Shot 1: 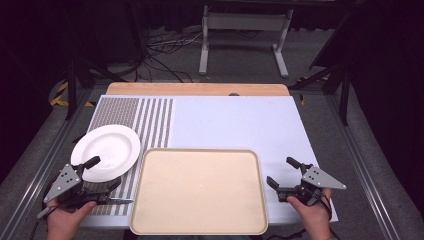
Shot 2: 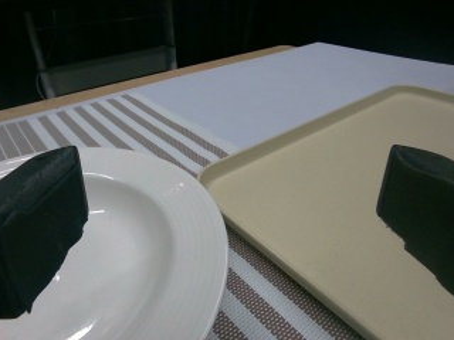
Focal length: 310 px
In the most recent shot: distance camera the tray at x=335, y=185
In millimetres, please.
260 millimeters
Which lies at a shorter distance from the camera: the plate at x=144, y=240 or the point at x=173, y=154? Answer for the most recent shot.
the plate at x=144, y=240
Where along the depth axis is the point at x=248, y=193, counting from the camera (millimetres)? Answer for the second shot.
245 millimeters
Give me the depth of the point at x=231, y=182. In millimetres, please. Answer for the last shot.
257 millimeters
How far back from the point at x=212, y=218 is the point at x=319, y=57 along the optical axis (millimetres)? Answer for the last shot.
462 millimeters
